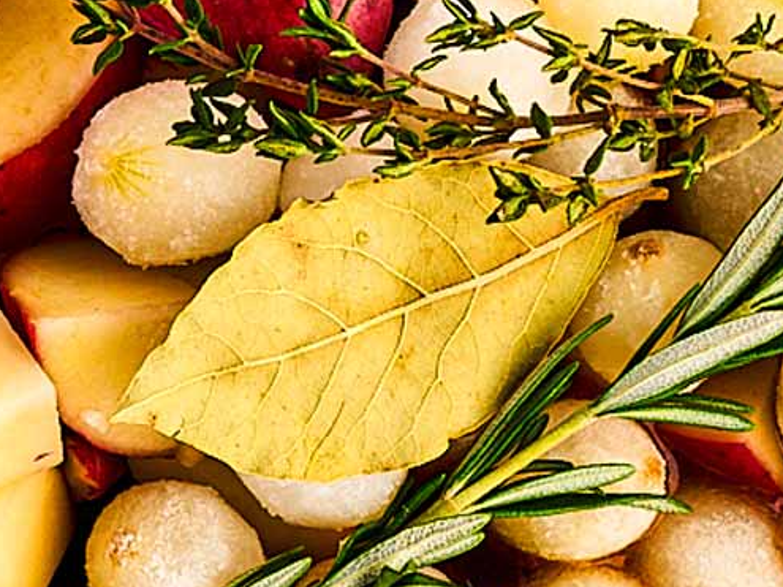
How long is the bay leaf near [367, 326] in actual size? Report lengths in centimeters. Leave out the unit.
6.4
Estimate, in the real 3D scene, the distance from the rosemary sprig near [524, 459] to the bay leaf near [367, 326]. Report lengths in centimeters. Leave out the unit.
2.5
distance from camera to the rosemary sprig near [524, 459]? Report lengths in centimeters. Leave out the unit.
40.4
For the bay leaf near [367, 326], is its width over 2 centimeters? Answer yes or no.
Yes.
